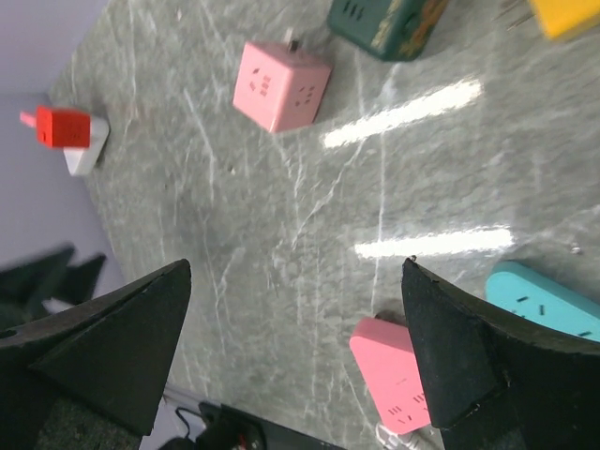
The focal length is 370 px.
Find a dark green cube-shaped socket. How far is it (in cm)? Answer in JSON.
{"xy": [390, 28], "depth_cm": 23.9}
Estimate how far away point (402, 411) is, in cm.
37.3
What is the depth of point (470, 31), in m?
0.260
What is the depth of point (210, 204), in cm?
52.6
